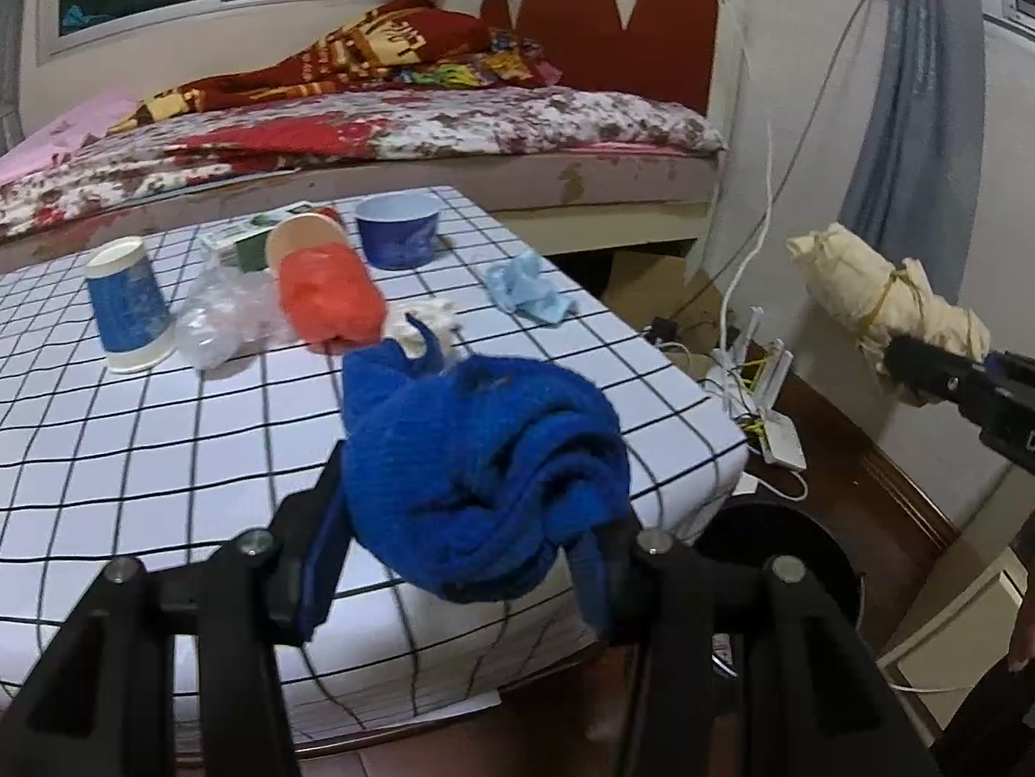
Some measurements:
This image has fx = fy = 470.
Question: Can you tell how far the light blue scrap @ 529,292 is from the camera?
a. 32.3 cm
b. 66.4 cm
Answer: a

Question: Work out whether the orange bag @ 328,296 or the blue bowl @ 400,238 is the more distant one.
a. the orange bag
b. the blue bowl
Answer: b

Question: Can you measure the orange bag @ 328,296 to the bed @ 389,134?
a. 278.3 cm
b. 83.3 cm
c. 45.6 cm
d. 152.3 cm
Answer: c

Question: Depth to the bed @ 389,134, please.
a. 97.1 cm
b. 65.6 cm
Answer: b

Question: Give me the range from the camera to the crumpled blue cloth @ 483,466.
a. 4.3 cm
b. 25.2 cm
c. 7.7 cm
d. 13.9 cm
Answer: c

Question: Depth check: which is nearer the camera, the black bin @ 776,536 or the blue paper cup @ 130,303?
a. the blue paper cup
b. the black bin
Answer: a

